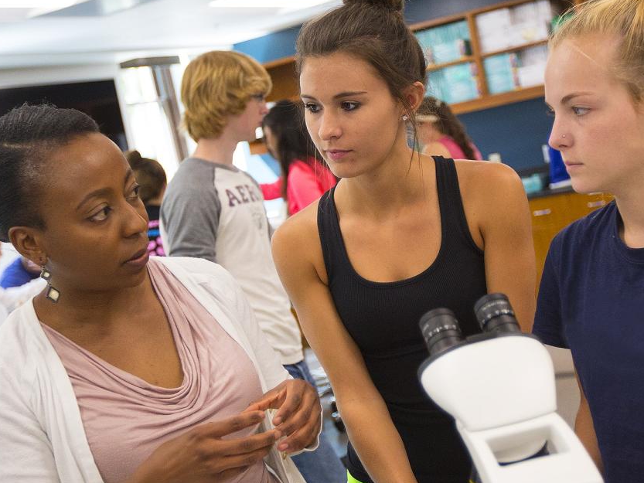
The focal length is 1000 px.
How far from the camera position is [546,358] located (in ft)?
2.61

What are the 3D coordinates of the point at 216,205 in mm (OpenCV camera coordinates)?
(-307, -102, 2983)

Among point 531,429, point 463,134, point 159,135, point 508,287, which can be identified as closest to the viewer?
point 531,429

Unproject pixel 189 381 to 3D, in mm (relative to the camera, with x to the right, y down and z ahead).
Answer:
(-190, 202, 1451)

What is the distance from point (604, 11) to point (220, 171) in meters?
1.85

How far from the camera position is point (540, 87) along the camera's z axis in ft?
28.2

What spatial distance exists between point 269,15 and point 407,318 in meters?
7.08

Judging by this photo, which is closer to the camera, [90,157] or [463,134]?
[90,157]

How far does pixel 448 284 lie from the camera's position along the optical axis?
5.46 ft

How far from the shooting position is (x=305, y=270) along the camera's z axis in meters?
1.73

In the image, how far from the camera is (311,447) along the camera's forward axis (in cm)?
146

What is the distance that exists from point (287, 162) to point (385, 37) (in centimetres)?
242

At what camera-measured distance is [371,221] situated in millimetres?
1742

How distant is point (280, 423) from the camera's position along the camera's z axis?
4.53 ft

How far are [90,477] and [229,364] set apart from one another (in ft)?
0.87

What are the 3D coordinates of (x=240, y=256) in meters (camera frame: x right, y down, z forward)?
(-0.25, 0.05, 3.07)

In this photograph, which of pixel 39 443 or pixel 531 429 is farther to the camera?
pixel 39 443

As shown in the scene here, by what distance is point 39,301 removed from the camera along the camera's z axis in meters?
1.50

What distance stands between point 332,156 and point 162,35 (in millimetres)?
7138

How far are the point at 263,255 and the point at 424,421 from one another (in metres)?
1.49

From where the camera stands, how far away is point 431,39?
29.6 feet

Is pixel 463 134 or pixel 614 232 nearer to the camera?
pixel 614 232

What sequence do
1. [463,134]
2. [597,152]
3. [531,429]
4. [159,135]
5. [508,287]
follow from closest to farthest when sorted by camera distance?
[531,429]
[597,152]
[508,287]
[463,134]
[159,135]
